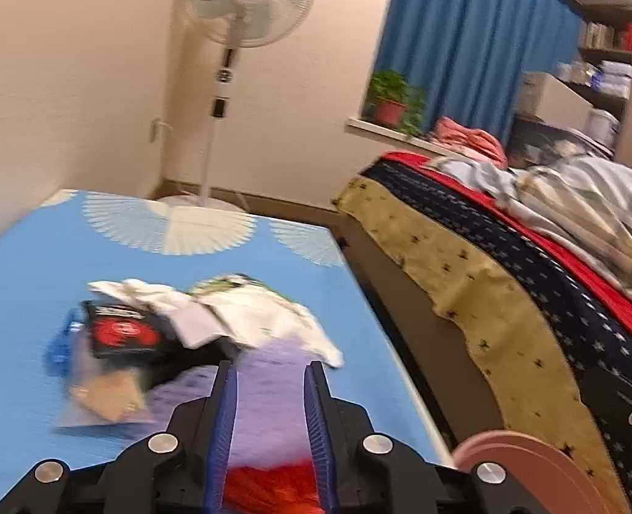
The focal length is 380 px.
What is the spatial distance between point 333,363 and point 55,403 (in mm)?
233

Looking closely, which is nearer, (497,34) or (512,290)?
(512,290)

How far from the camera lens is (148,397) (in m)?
0.216

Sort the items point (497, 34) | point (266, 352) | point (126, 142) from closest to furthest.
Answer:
1. point (266, 352)
2. point (126, 142)
3. point (497, 34)

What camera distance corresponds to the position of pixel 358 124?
62.12 inches

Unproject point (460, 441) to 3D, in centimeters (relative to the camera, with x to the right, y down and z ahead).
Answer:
(25.1, 30.1, 54.9)

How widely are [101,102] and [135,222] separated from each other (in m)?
0.340

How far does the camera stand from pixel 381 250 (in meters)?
0.986

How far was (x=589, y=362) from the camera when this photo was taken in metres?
0.350

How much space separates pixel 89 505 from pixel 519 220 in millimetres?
714

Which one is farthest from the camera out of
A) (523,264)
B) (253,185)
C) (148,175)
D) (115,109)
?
(253,185)

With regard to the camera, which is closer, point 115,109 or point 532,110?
point 115,109

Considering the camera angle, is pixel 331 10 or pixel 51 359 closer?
pixel 51 359

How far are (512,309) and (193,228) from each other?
479 millimetres

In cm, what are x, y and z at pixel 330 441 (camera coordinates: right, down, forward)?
(0.4, 4.2, 8.0)

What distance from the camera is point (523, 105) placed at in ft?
7.036

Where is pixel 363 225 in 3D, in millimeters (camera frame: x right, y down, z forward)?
(142, -95, 1124)

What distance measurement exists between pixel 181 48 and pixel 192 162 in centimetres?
49.1

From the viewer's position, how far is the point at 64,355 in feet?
0.751

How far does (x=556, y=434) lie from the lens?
367mm

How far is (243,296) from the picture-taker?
297 millimetres

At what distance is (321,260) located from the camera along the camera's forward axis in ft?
1.724

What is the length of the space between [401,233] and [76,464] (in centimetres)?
82.5
